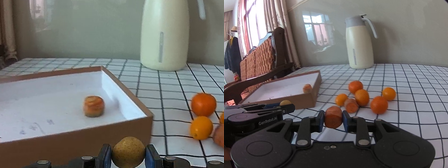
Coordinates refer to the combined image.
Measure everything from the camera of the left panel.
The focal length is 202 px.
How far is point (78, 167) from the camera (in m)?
0.09
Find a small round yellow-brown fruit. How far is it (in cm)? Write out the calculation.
Location: (129, 152)
Opposite edges: (115, 165), (142, 143)
Apparent size = √((142 - 115)² + (165 - 143)²) = 35 px
Physical size ≈ 2.5 cm
Distance from the camera = focal length × physical size / apparent size = 202 × 2.5 / 35 = 14.4 cm
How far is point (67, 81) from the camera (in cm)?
37.2
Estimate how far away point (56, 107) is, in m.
0.32
